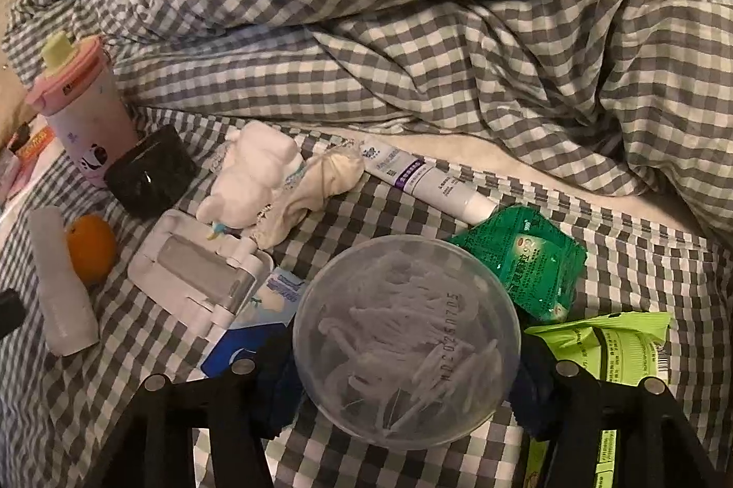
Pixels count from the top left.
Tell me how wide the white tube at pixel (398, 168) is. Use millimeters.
around 24 mm
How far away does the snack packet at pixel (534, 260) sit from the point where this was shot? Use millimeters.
around 162 mm
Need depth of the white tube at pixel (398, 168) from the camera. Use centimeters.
around 21.4 cm
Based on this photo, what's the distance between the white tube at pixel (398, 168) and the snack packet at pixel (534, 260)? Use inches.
around 4.2 in
